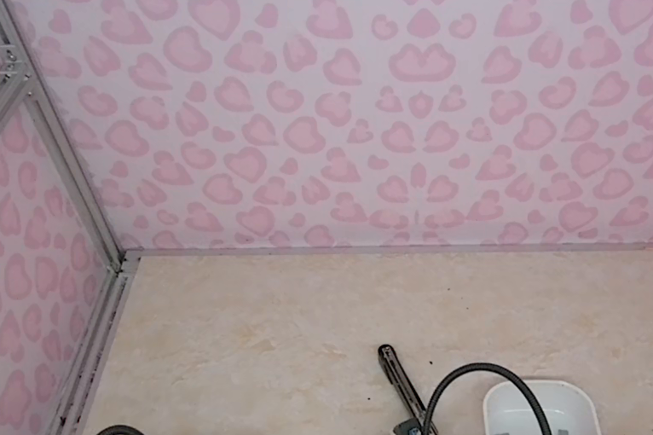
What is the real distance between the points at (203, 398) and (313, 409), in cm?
18.0
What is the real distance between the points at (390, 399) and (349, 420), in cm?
7.2
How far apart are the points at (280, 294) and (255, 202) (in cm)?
17.7
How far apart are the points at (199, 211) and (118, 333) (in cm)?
26.5
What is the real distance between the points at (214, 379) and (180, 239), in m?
0.346
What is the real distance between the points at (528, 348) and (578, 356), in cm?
8.3
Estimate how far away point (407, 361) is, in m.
1.070
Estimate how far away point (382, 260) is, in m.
1.223
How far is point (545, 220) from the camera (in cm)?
122.6
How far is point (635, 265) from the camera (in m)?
1.210
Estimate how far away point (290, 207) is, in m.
1.192
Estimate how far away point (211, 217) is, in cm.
121.3
